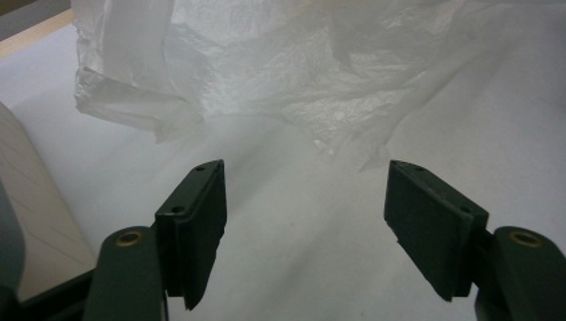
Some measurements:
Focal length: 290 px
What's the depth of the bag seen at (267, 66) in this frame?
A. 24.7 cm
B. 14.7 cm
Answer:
A.
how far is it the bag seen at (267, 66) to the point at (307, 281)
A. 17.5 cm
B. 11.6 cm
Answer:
A.
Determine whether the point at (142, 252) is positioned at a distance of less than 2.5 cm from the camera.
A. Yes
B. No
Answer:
B.
